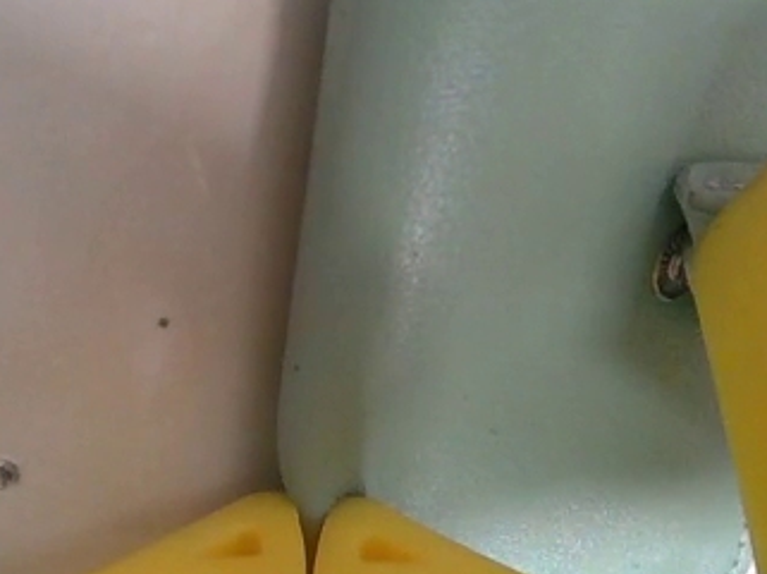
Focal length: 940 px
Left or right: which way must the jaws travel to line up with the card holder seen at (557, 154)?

Right

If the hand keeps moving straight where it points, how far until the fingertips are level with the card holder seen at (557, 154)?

Approximately 1.1 centimeters

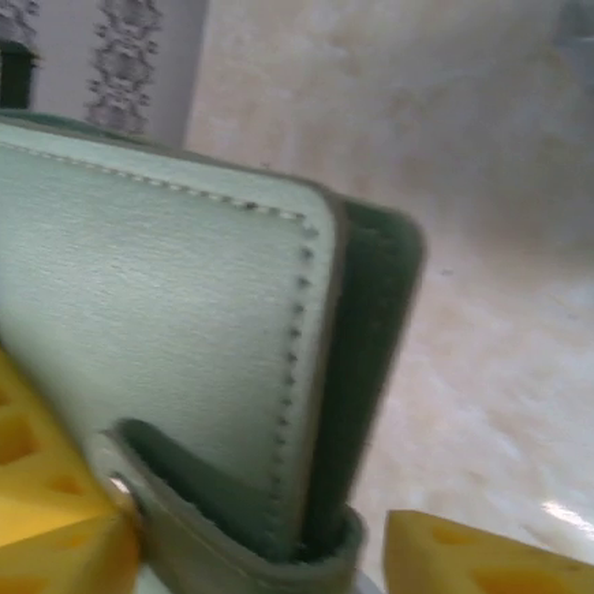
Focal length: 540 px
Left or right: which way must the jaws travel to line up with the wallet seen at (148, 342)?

Left

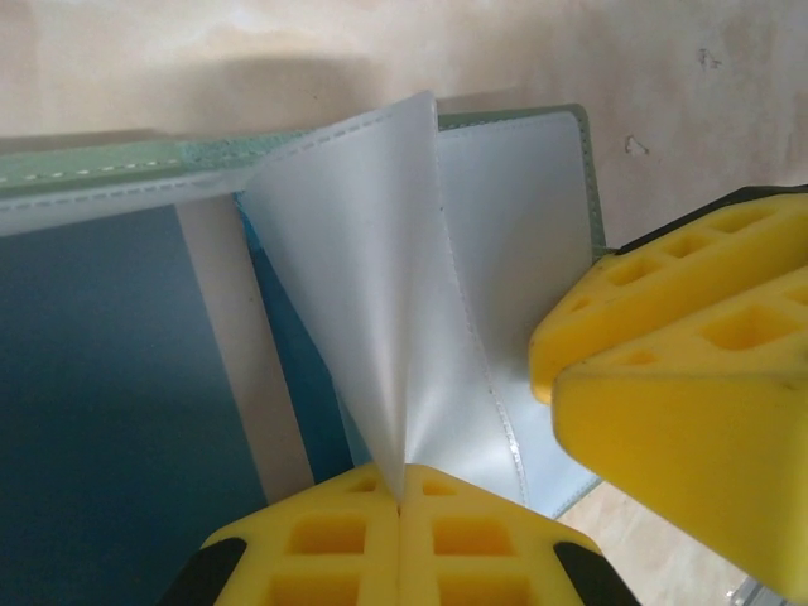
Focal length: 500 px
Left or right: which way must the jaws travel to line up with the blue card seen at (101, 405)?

Left

